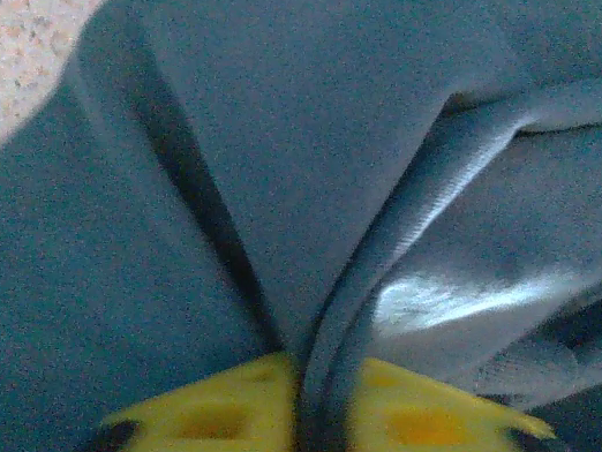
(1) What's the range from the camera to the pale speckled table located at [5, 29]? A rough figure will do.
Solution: 12 cm
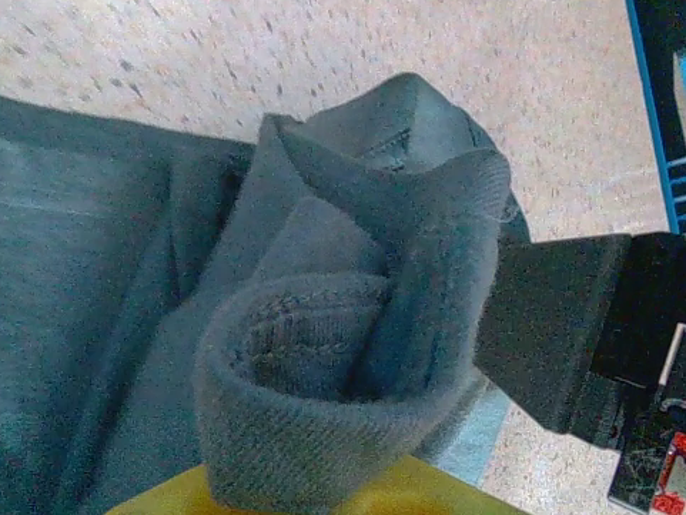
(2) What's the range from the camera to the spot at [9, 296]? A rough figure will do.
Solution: 17 cm
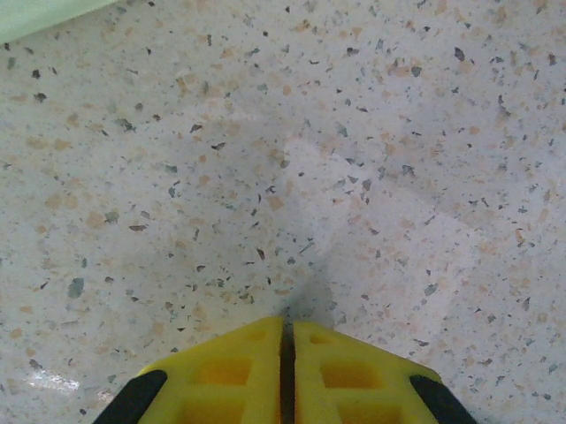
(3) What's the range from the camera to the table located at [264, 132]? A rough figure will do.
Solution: 9 cm
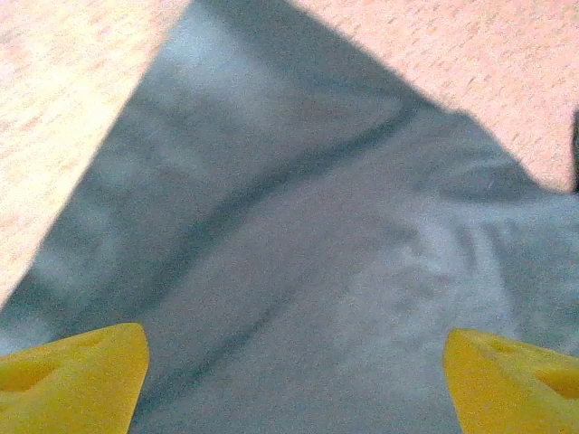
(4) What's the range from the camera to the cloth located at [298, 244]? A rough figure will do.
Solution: 22 cm
